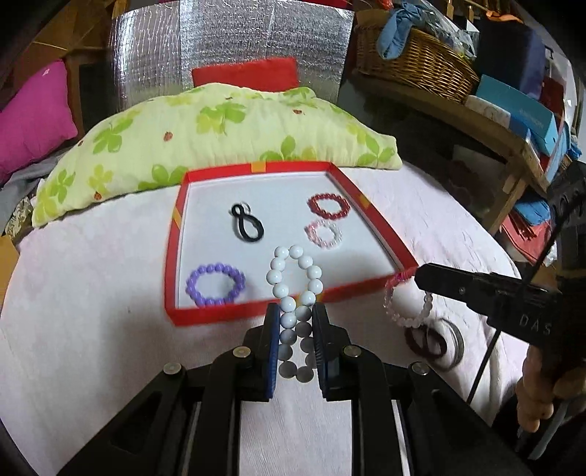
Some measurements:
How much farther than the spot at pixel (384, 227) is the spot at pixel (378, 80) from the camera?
0.318 m
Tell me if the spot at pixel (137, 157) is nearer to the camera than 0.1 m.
no
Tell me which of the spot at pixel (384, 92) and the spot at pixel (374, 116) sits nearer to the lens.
the spot at pixel (384, 92)
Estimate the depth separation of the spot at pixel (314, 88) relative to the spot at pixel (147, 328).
0.603 m
